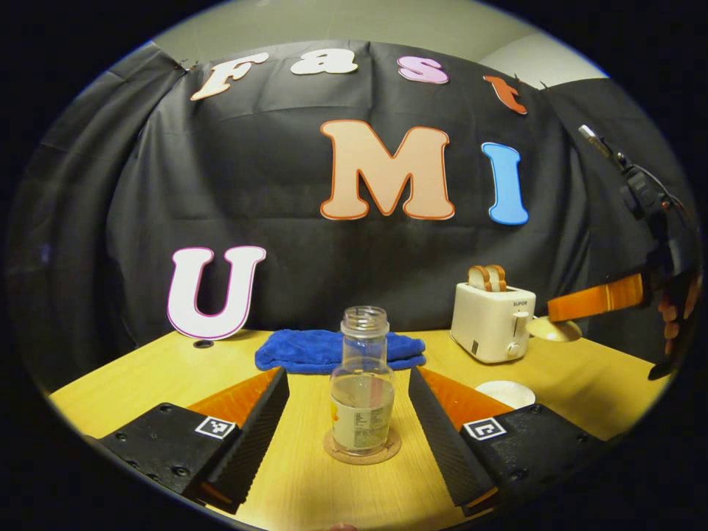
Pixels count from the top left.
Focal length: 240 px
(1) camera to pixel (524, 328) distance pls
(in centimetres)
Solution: 35.7 centimetres.
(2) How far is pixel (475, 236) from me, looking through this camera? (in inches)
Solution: 22.1 inches.
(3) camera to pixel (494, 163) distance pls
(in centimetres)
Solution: 53.8 centimetres.
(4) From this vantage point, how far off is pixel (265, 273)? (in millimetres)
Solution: 565 millimetres.
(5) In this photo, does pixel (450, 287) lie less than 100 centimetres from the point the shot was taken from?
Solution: Yep.
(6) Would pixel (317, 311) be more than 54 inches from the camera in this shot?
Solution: Nope.
